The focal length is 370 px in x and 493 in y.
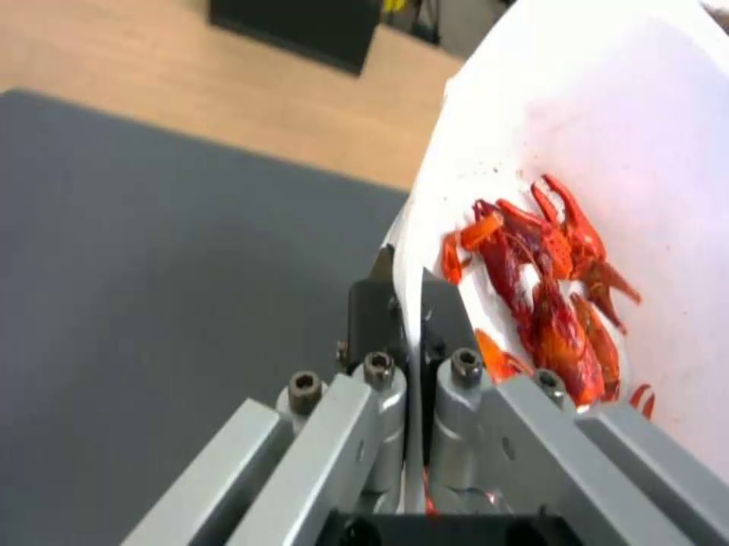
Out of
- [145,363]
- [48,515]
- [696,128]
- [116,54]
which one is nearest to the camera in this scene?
[696,128]

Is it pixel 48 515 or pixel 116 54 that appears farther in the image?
pixel 116 54

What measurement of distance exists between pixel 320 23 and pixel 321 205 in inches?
7.33

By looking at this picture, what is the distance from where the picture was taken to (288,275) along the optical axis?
0.359 m

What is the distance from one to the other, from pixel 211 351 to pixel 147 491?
0.288ft

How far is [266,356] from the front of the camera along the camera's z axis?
0.323m

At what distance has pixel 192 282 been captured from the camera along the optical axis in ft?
1.065

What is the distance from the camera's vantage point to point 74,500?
241mm

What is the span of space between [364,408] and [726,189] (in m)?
0.212

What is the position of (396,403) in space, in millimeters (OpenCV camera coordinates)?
(8, 25, 95)

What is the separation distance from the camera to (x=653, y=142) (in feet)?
0.637

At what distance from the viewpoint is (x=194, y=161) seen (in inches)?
14.71

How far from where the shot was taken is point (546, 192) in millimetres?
230

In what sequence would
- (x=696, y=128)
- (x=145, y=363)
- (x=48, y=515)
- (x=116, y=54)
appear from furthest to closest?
(x=116, y=54) > (x=145, y=363) > (x=48, y=515) > (x=696, y=128)

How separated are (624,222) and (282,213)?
0.293 meters

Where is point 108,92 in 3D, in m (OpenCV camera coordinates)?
(-0.260, -0.140, 0.373)

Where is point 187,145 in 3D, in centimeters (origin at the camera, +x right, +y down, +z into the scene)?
(-18.1, -10.0, 37.8)

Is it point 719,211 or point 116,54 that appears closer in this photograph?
point 719,211

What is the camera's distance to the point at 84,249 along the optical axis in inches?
11.95

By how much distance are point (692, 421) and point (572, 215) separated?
0.102 m

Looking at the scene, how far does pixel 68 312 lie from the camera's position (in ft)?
0.925

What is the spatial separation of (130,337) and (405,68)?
1.531ft
